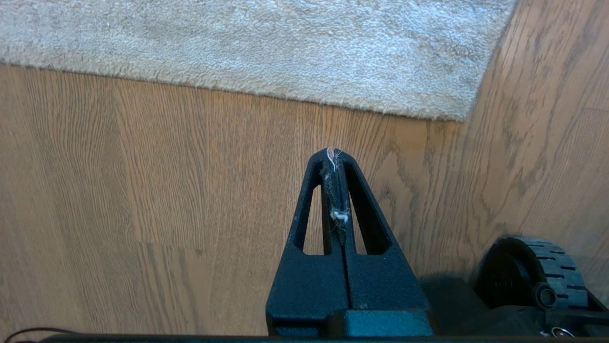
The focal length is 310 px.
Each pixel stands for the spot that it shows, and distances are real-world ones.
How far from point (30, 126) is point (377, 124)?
522 millimetres

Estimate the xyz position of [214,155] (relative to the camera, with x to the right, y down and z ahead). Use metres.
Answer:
(-0.136, -0.034, 0.467)

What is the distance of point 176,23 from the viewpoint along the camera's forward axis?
0.38 m

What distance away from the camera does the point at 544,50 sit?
38.8 centimetres

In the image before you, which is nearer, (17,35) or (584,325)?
(584,325)

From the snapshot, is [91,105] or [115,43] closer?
[115,43]

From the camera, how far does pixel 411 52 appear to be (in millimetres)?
378

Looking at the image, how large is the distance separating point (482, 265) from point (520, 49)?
354 mm

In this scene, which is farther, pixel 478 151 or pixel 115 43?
pixel 478 151

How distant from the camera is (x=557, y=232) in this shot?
19.89 inches

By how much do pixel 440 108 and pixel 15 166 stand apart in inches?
26.12

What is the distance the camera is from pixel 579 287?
40.0 cm

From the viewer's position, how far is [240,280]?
0.58m

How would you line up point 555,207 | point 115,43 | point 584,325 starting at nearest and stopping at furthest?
point 584,325, point 115,43, point 555,207

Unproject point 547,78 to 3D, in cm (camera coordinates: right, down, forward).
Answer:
(32.1, -13.1, 40.3)

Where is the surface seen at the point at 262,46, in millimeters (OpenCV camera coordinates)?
(-53, -165, 389)

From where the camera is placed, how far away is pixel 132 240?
0.55 meters

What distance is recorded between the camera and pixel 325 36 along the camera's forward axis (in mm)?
382

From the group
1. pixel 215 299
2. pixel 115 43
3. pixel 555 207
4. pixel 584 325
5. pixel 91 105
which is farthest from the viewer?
pixel 215 299

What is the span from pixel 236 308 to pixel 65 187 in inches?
14.62

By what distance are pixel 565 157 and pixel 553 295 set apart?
0.21 m

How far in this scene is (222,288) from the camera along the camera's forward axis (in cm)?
58.7

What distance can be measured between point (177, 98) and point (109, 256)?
0.34 meters
